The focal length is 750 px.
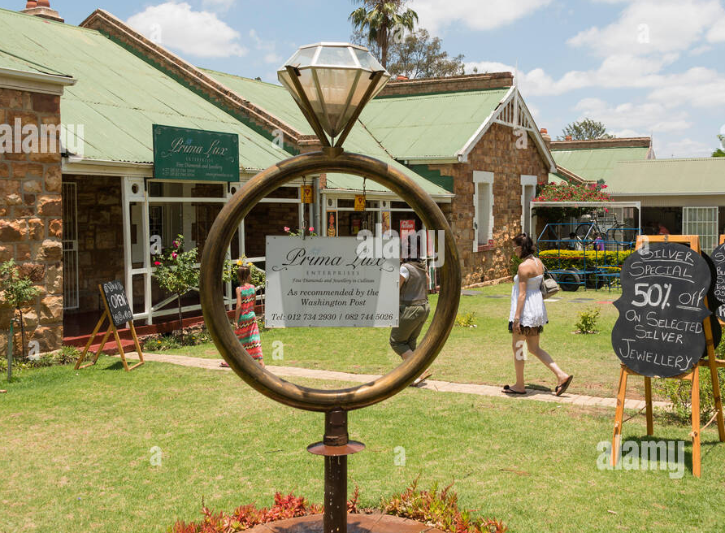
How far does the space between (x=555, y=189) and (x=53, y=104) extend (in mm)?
17964

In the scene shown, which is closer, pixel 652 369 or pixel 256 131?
pixel 652 369

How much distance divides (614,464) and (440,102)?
749 inches

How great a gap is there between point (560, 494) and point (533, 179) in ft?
69.1

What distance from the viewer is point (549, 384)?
9.01 m

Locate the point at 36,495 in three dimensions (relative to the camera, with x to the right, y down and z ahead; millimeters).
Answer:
(-2296, 1615, 5391)

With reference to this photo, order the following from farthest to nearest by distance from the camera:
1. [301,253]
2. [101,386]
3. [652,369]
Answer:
[101,386] > [652,369] > [301,253]

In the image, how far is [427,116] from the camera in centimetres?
2310

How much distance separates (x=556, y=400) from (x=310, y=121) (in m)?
5.49

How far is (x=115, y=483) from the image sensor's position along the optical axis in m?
5.64

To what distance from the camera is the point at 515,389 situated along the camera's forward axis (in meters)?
8.51

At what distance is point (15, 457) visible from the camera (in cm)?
626

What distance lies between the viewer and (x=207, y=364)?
34.5ft

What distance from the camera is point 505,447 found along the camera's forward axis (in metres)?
6.44

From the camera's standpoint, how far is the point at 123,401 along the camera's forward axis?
8221 millimetres

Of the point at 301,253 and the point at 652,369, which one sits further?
the point at 652,369

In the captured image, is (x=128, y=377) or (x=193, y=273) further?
(x=193, y=273)

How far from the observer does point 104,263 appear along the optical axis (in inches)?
567

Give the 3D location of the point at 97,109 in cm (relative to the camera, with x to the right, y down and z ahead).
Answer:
(-446, -266, 1303)

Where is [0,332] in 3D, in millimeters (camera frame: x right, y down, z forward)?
(-4524, 833, 9642)

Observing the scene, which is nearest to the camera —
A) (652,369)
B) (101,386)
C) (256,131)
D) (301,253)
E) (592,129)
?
(301,253)

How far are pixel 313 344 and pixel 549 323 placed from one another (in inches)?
194

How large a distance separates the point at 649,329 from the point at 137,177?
8602 millimetres
